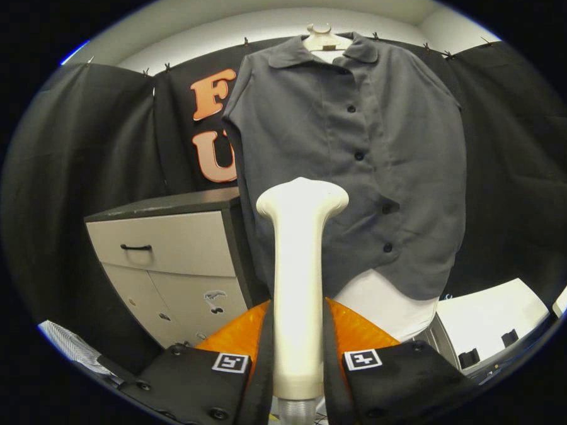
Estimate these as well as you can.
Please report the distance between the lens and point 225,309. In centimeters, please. About 45 cm.
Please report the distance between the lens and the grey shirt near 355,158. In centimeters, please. About 32 cm.
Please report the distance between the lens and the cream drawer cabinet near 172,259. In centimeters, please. About 42 cm.
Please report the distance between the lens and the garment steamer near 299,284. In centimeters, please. About 12 cm.
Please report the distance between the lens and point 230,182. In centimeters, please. About 107 cm.
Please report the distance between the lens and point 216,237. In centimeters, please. About 38 cm.
